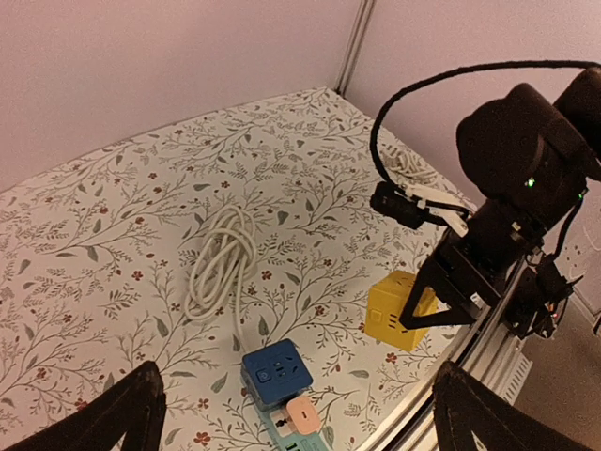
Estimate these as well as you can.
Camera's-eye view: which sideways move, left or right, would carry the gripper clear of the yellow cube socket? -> Left.
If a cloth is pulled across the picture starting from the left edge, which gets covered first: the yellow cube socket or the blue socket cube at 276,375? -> The blue socket cube.
